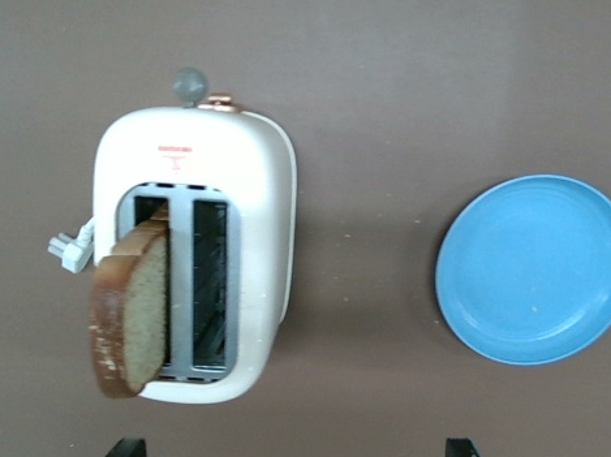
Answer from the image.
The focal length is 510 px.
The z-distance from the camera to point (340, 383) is 55.0cm.
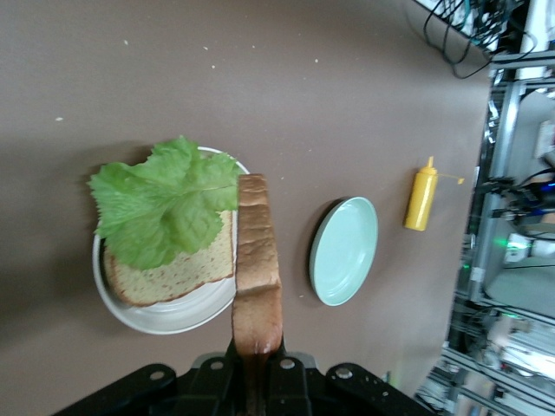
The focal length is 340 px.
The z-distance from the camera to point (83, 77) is 27.3cm.
